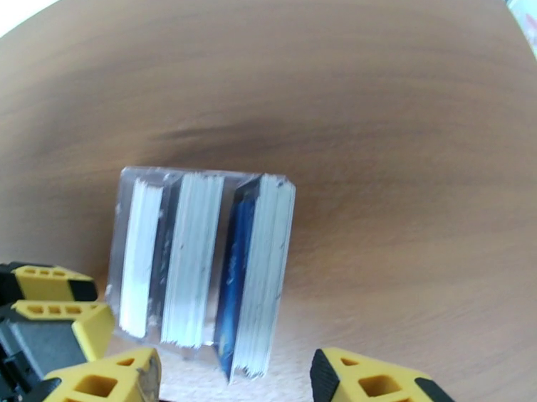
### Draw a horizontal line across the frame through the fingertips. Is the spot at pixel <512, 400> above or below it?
below

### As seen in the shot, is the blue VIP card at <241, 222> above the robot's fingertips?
yes

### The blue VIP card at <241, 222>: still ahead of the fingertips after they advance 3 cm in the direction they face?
yes

